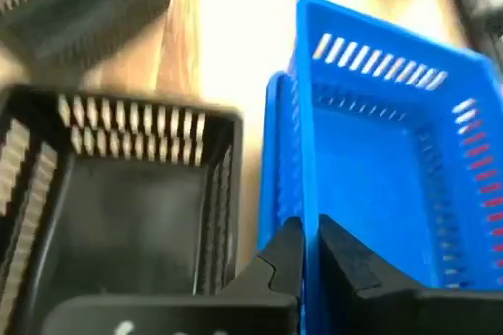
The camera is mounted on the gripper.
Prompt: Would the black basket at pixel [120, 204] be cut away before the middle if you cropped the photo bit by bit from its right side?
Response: No.

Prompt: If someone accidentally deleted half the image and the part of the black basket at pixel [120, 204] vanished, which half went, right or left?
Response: Left.

